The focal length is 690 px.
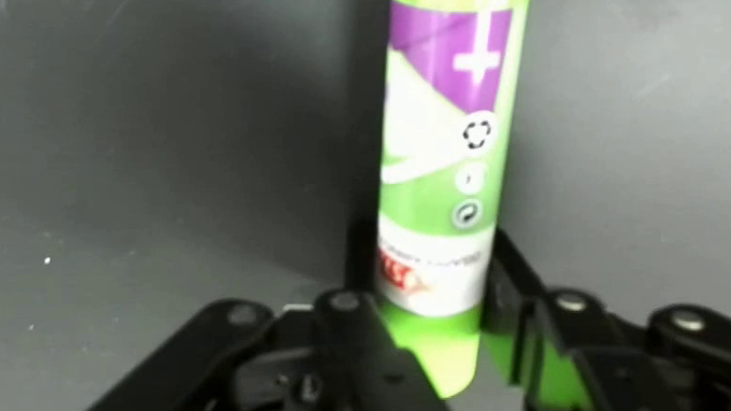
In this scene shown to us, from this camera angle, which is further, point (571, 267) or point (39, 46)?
point (571, 267)

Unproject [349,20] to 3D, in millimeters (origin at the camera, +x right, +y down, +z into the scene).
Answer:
(-4, -39, 144)

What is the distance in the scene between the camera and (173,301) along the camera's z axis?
0.175 meters

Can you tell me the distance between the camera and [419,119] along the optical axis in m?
0.132

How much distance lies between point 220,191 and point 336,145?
3.0 centimetres

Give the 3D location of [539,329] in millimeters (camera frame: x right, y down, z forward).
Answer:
(33, 24, 135)

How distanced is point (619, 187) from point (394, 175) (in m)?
0.063

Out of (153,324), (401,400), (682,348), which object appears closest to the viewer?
(401,400)

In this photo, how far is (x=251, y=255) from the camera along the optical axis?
0.559 ft

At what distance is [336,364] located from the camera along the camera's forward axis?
0.104m

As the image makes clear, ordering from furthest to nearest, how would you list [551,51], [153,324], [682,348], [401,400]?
[153,324]
[551,51]
[682,348]
[401,400]

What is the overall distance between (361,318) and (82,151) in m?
0.078

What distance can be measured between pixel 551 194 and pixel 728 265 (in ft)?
0.180

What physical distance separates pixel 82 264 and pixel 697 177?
152 millimetres

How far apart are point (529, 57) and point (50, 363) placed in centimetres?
14.6

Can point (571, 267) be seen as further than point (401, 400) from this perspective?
Yes

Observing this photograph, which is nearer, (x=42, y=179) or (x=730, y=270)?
(x=42, y=179)

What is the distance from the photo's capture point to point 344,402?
0.327ft

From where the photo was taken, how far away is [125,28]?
13.9cm

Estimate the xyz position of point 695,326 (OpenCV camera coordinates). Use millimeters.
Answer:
(56, 21, 124)

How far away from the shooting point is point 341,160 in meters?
0.160

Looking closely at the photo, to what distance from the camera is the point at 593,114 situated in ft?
0.531

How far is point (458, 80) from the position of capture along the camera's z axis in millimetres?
127
